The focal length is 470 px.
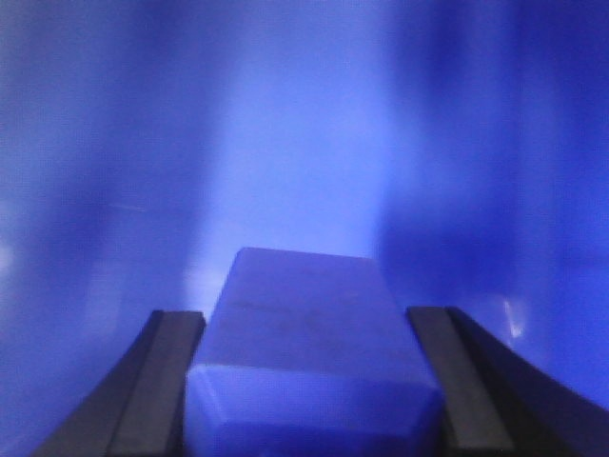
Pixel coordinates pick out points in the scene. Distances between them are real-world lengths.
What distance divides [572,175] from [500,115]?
62 millimetres

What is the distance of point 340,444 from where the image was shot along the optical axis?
7.1cm

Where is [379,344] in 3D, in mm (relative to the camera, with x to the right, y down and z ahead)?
(13, 23, 83)

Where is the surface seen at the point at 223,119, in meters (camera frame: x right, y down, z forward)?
(-0.055, -0.063, 0.319)

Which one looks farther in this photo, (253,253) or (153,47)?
(153,47)

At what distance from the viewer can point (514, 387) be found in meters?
0.076

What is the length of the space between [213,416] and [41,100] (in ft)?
0.998

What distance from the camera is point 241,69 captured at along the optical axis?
1.064 ft

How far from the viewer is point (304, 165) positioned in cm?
31.5

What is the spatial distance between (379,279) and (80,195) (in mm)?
238

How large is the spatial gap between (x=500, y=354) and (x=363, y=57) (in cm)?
28.0

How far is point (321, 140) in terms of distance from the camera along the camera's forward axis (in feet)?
1.049

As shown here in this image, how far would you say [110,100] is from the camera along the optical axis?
0.306 metres

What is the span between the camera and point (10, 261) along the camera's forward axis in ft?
0.905

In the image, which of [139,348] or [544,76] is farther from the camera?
[544,76]

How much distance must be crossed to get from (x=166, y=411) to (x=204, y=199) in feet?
0.780

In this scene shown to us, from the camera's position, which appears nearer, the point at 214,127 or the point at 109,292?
the point at 109,292

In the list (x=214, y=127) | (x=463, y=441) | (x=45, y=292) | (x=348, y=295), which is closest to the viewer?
(x=463, y=441)

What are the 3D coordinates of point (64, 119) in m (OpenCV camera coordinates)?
(-0.154, -0.059, 0.303)

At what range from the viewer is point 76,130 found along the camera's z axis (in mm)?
297

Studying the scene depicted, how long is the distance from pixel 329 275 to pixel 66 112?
263mm

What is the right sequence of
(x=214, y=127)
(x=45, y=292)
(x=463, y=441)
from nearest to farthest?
(x=463, y=441) → (x=45, y=292) → (x=214, y=127)

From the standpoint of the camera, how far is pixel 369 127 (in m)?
0.324
